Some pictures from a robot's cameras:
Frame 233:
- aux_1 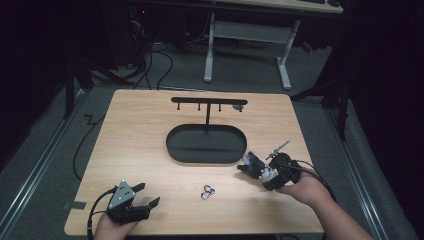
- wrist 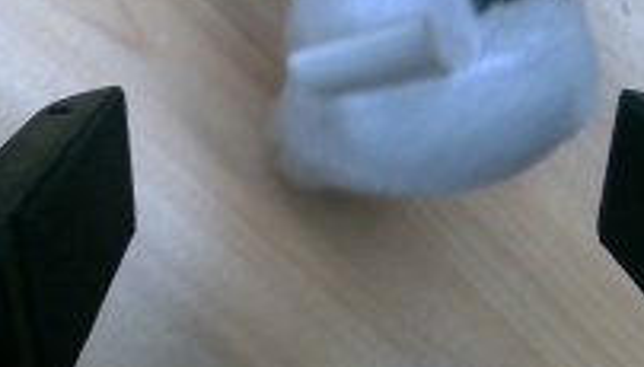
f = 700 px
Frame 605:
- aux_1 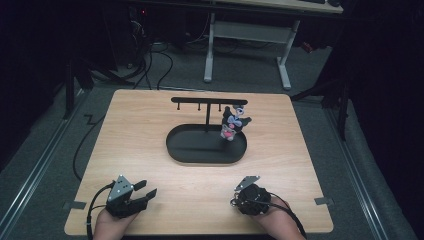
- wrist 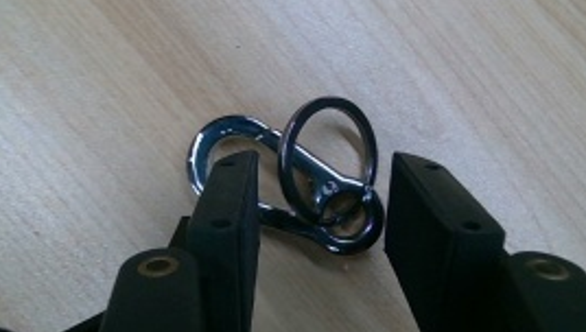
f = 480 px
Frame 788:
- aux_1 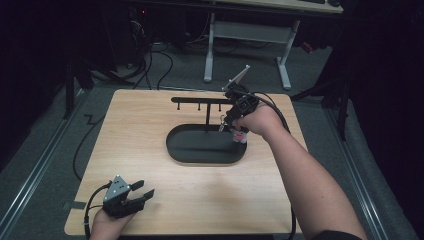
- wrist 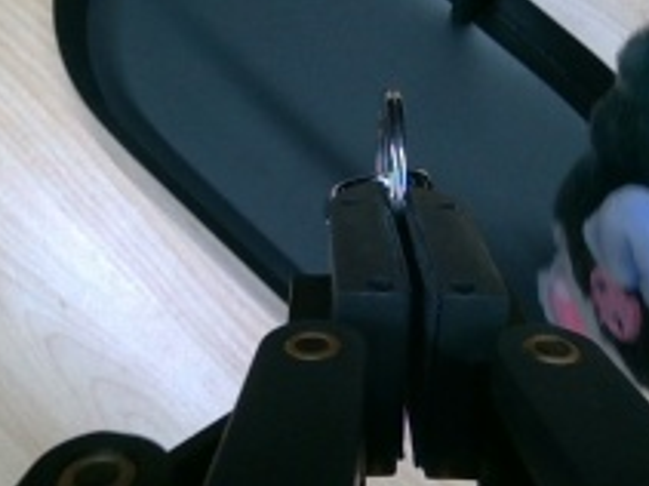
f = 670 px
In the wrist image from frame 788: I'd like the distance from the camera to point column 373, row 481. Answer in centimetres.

29.0

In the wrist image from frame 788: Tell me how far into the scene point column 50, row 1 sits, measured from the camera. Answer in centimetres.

31.5

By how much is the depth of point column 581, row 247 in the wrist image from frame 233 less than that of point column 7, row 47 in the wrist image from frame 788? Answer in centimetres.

16.1

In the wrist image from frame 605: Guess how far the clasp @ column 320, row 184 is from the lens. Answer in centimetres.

10.6

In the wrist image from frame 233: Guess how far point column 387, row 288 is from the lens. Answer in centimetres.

15.6

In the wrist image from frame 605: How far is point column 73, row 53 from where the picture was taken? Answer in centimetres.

11.5

